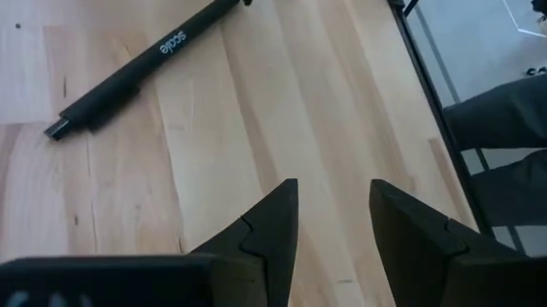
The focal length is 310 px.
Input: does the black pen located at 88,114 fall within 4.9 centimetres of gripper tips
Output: No.
